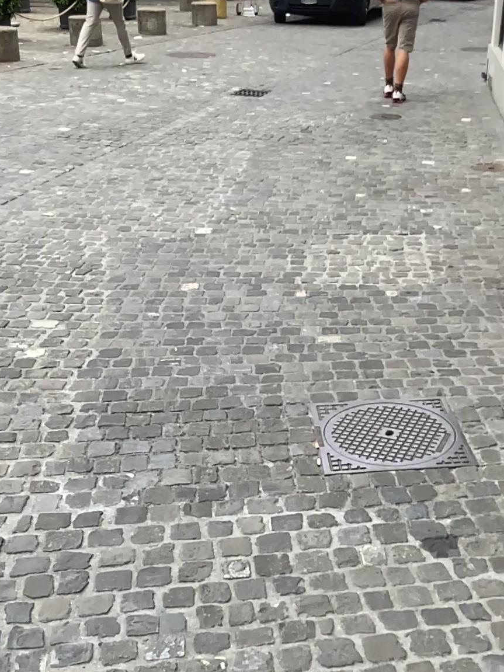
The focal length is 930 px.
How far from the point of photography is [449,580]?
2453 millimetres

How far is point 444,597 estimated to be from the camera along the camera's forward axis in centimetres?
238

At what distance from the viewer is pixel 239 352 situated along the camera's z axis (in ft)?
12.9

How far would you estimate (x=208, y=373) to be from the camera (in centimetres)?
374

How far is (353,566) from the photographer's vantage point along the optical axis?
2.52 meters

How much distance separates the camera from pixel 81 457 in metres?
3.15

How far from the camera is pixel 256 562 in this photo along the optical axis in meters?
2.56

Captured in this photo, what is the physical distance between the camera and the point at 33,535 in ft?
8.90

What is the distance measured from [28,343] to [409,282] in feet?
6.14

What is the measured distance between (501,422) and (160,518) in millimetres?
1301

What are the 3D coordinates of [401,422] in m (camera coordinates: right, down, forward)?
(0.54, 0.31, 3.31)

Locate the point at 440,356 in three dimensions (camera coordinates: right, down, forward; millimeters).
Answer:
(784, 85, 3831)

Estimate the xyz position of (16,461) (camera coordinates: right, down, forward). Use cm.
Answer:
(-79, 42, 313)

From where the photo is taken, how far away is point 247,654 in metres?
2.20
